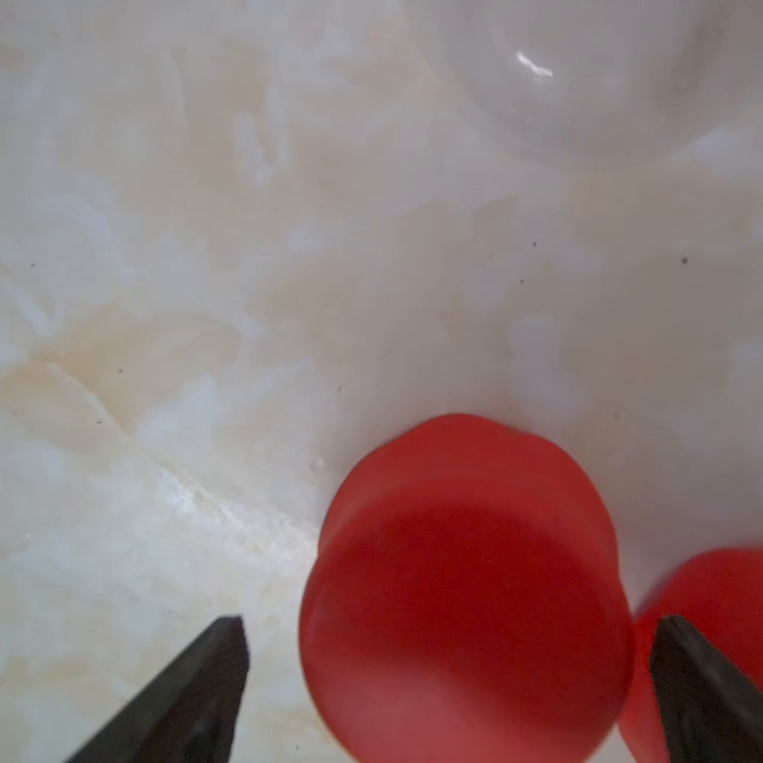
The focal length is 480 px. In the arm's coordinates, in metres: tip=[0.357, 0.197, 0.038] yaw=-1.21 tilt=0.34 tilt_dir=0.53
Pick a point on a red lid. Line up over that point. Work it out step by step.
Red lid: pixel (462, 563)
Going straight down, the gripper lands at: (451, 653)
Error right in the image ≈ 0.002 m
Error up in the image ≈ 0.022 m
Image right, in the arm's axes = (cos(yaw), sin(yaw)) = (cos(-1.21), sin(-1.21)) = (0.353, -0.936)
Image up, in the arm's axes = (-sin(yaw), cos(yaw)) = (0.936, 0.353)
Move = error right × image right + error up × image up = 0.002 × (0.353, -0.936) + 0.022 × (0.936, 0.353) = (0.021, 0.006) m
Target = tip + move = (0.357, 0.197) + (0.021, 0.006) = (0.378, 0.203) m
Distance to move = √(0.021² + 0.006²) = 0.022 m
Lined up before the move (within 0.02 m)? 0.022 ≥ 0.02, so no
